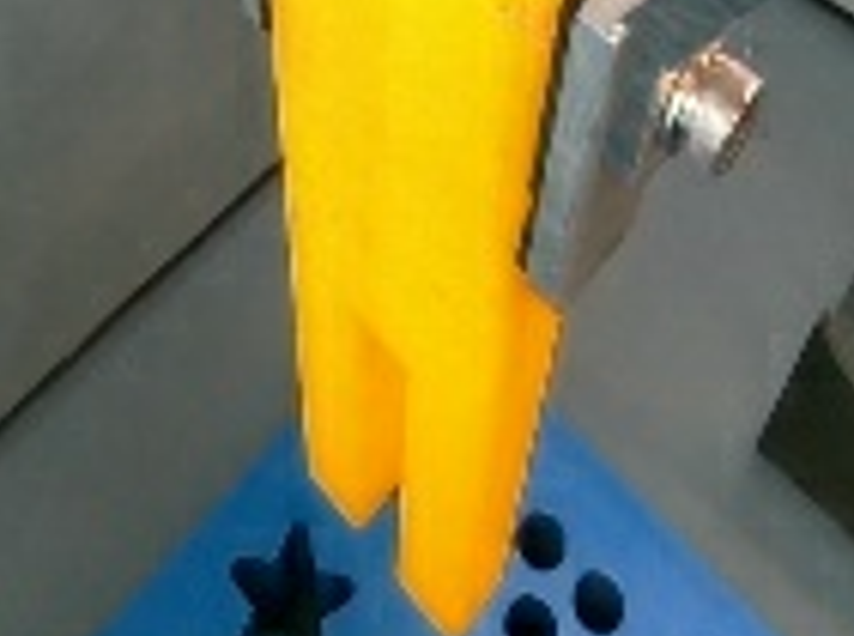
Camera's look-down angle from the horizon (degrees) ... 53°
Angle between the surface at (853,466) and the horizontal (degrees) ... 89°
